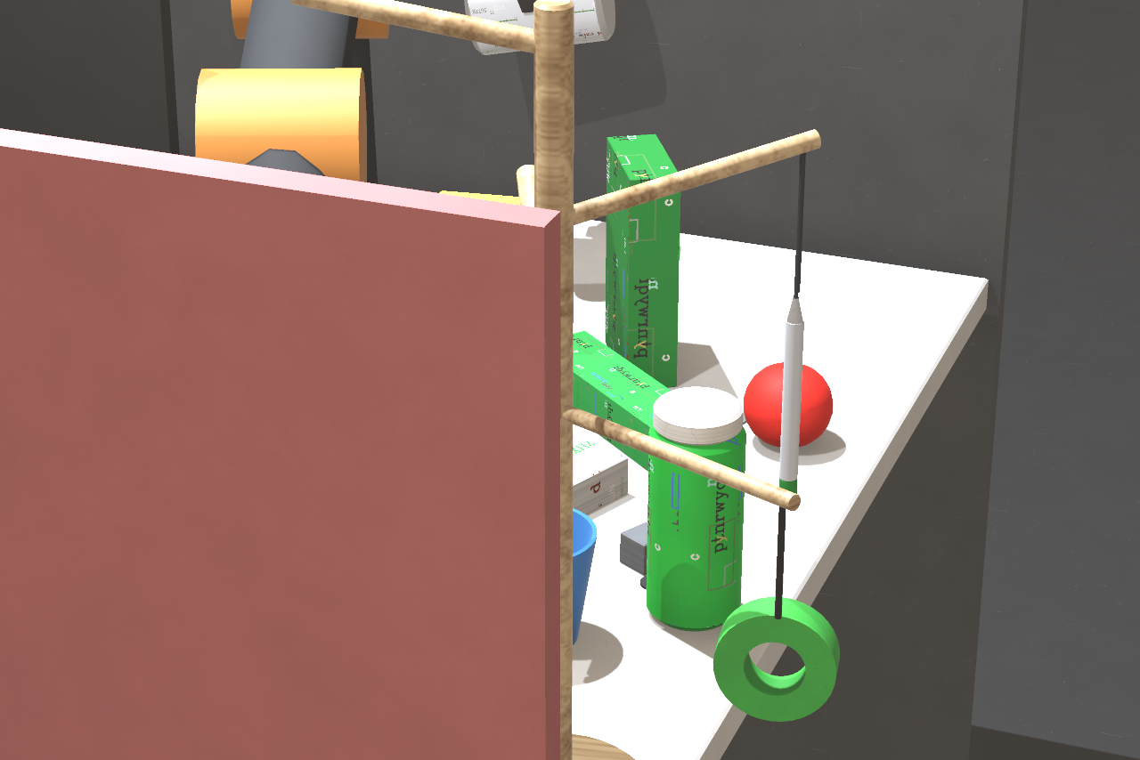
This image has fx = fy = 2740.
Depth reading at the box at pixel (642, 261)? Answer in a sentence.
The camera sees the box at pixel (642, 261) at a depth of 6.7 feet.

camera to the jar at pixel (695, 512) distance pls
Answer in a sentence.
The photo places the jar at pixel (695, 512) at a depth of 5.6 feet.

How far back from the lens is point (682, 483)? Answer in a sentence.
The camera is separated from point (682, 483) by 5.6 feet.

From where this photo was taken, how far away is the pen at pixel (792, 397)? Answer in a sentence.
The distance between the lens and the pen at pixel (792, 397) is 5.1 feet.

Depth of point (816, 341) from the viewer? Answer in a sentence.
The estimated depth of point (816, 341) from the camera is 7.1 feet.

Work out how far point (574, 413) is from the camera's viewpoint. Answer in a sentence.
Measured from the camera, point (574, 413) is 4.8 feet away.

